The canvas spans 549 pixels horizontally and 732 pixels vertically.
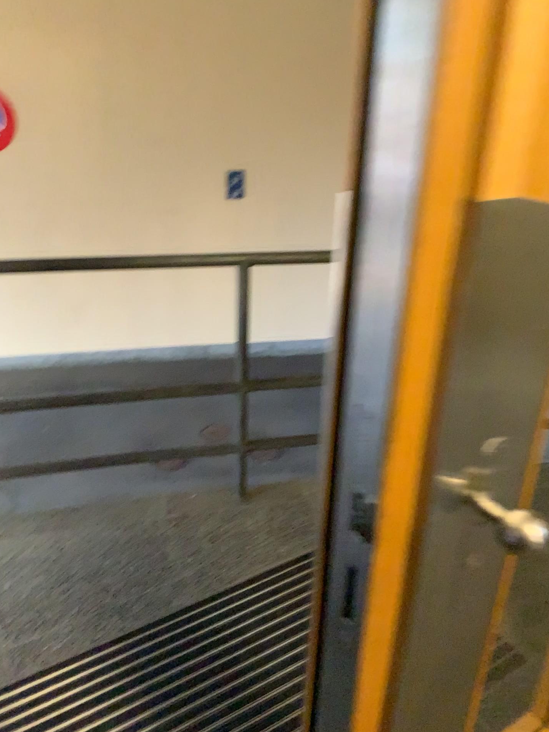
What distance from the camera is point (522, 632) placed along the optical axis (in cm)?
178

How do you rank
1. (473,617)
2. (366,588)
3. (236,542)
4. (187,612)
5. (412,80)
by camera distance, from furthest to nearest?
1. (236,542)
2. (187,612)
3. (473,617)
4. (366,588)
5. (412,80)

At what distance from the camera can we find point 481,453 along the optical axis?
2.11 ft

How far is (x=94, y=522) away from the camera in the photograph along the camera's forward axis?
2.13 m

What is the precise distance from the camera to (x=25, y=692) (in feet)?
5.08

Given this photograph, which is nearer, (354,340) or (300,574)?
(354,340)

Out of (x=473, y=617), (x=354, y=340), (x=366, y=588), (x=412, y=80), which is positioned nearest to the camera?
(x=412, y=80)

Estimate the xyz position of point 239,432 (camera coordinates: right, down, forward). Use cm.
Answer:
(-13, 24, 221)

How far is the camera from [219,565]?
1968 mm

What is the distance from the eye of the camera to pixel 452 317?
53 cm

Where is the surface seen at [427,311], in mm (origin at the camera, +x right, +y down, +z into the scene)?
(127, -46, 511)

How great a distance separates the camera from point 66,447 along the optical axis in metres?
4.21

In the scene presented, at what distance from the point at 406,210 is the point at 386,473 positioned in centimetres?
25

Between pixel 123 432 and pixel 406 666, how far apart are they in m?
3.80

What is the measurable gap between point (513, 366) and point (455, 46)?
30cm

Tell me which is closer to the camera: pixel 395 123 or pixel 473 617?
pixel 395 123

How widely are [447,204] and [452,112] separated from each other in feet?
0.22

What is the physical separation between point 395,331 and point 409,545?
24cm

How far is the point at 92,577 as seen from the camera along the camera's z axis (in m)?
1.91

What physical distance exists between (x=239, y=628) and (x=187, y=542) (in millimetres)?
408

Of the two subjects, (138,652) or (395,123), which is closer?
(395,123)

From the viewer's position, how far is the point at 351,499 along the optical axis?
0.59m

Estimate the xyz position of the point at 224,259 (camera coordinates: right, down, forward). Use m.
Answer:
(-0.16, -0.34, 1.97)
